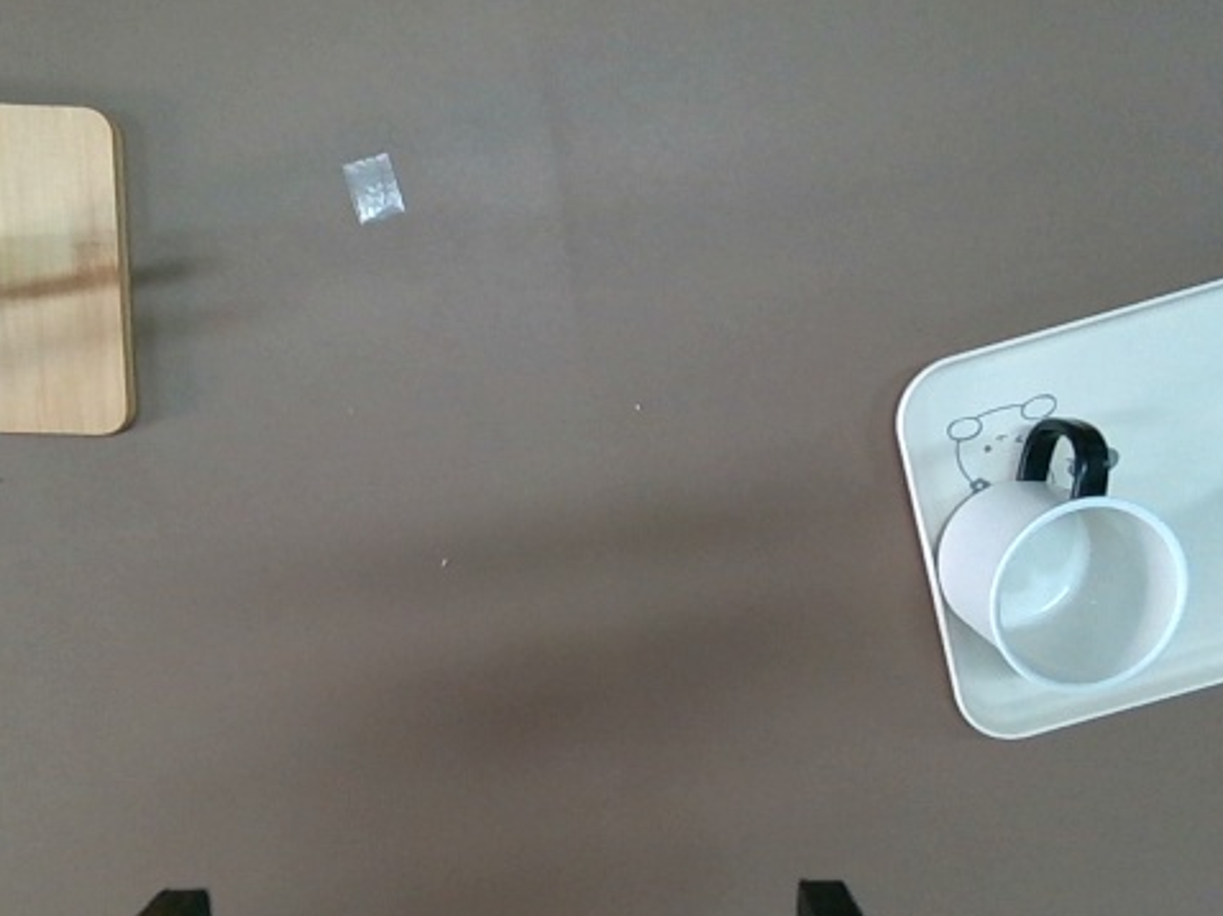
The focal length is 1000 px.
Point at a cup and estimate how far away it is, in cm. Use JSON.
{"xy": [1080, 584], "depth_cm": 53.5}
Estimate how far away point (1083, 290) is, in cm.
51.2
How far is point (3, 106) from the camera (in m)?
0.475
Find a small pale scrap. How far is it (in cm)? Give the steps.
Pixel: (369, 190)
Endpoints: (364, 157), (383, 218)
Size in pixels = sqrt((383 - 364)^2 + (218 - 157)^2) = 64 px
Actual size ≈ 3.1 cm
Depth = focal length * actual size / size in pixels = 1000 * 3.1 / 64 = 48.4 cm
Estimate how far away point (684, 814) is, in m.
0.566
